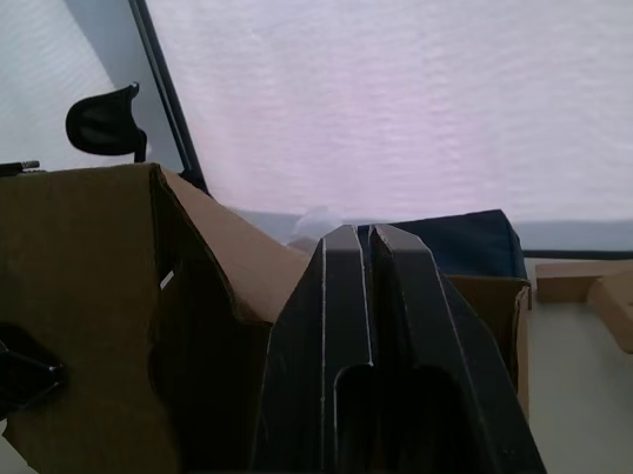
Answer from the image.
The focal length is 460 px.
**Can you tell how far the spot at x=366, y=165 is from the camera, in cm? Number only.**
79.2

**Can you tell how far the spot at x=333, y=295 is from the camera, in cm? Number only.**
6.9

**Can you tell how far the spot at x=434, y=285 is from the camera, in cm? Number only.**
7.2

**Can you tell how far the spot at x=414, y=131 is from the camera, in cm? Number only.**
72.2

